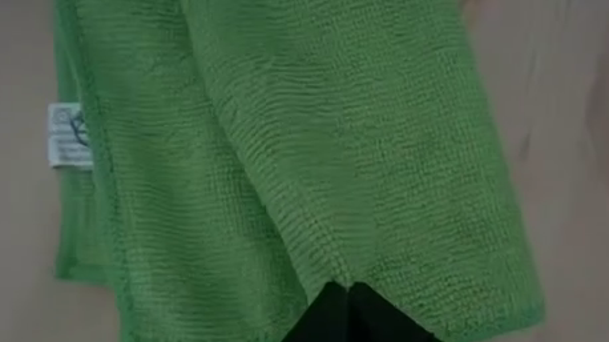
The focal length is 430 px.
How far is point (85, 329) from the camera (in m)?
0.136
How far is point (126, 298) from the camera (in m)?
0.122
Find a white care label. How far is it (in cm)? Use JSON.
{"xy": [71, 155], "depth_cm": 13.3}
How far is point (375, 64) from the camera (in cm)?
13.3
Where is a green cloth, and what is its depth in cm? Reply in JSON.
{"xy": [301, 168], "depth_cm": 12.2}
